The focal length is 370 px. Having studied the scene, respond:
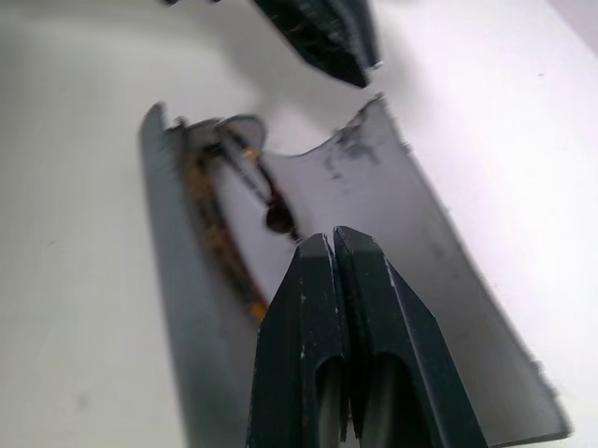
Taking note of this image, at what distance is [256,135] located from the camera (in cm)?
17.7

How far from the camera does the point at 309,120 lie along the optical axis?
0.700 ft

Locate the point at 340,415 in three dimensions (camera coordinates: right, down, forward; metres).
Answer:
(0.008, 0.032, 0.061)

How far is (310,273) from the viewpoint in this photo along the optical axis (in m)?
0.072

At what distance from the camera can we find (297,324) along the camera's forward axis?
63 mm

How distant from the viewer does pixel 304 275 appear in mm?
71

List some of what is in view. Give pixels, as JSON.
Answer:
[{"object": "wire-rimmed glasses", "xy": [219, 241]}]

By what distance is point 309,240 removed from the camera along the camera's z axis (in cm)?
8.4

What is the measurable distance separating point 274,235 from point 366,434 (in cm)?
9.4

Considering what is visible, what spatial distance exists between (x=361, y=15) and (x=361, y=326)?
0.483 ft

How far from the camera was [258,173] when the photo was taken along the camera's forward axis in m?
0.160

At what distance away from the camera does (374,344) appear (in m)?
0.057

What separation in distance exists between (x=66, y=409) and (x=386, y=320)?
11.2cm

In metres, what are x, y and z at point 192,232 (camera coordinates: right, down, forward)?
(-0.033, 0.003, 0.120)

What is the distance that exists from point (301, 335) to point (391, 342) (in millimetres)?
14
